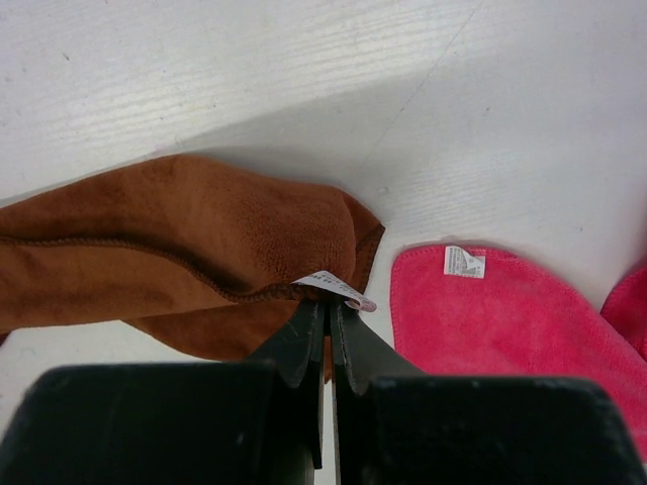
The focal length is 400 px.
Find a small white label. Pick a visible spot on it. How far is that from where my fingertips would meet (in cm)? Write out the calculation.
Where the fingertips would meet: at (327, 296), depth ≈ 14.9 cm
Small white label: at (466, 265), depth ≈ 25.1 cm
Forward = object depth − fingertip depth = 25.1 − 14.9 = 10.2 cm
Right of the fingertips ≈ 8.7 cm
Down from the fingertips ≈ -0.7 cm
Straight-line distance = √(forward² + right² + down²) = √(10.2² + 8.7² + (-0.7)²) = 13.4 cm
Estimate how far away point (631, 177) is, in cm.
23.5
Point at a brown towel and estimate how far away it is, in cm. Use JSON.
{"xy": [185, 248], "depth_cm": 25.8}
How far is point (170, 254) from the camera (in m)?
0.259
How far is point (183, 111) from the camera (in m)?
0.243
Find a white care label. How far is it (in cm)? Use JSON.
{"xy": [325, 280], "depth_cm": 13.7}
